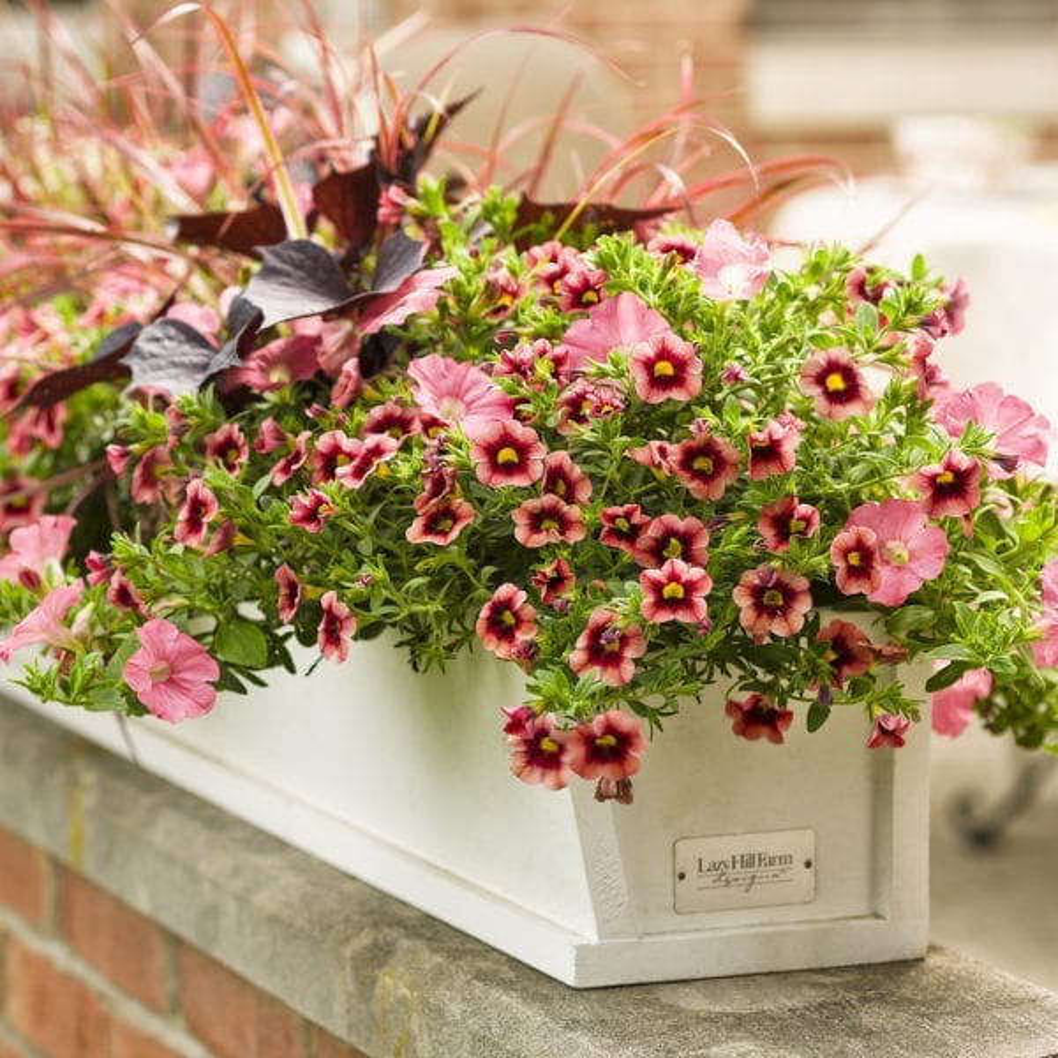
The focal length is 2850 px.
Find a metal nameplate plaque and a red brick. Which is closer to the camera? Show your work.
Metal nameplate plaque: at (745, 871), depth ≈ 141.3 cm
Red brick: at (115, 940), depth ≈ 174.1 cm
Compare the depths: 141.3 < 174.1
Answer: metal nameplate plaque
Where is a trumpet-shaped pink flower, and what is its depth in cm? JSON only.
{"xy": [171, 672], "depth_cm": 140.4}
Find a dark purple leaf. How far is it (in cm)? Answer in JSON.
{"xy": [83, 371], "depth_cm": 155.4}
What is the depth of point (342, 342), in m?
1.500
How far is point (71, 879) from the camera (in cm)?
180.2
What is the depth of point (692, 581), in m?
1.285
